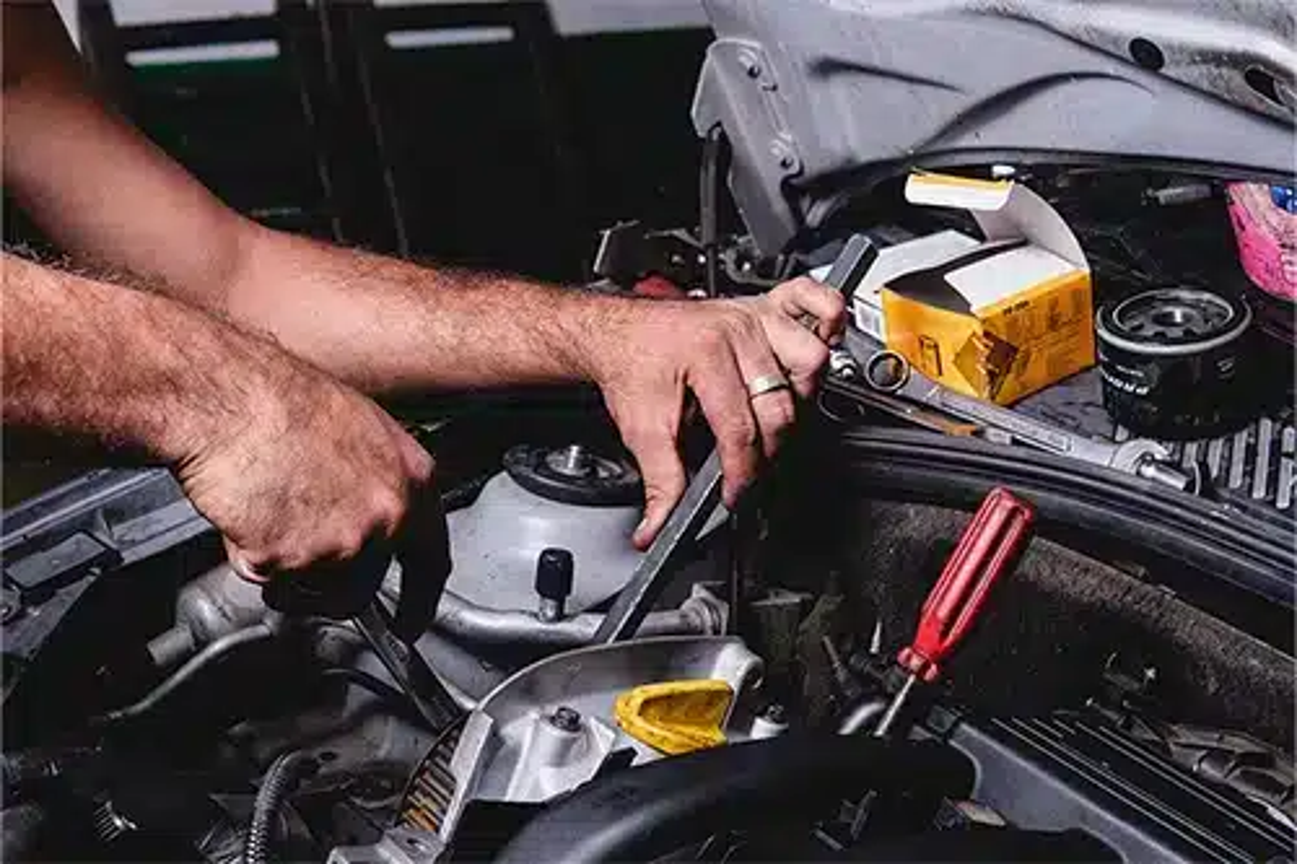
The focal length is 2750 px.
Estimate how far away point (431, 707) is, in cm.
148.2
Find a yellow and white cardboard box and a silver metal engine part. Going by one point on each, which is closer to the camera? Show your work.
Yellow and white cardboard box: at (984, 294), depth ≈ 159.8 cm
Silver metal engine part: at (582, 717), depth ≈ 137.5 cm
Comparison: 137.5 < 159.8
Closer: silver metal engine part
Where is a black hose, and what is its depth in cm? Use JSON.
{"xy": [185, 673], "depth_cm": 151.7}
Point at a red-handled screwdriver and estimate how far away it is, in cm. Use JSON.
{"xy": [963, 590], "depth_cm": 137.3}
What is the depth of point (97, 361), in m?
1.348
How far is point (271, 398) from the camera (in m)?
1.362
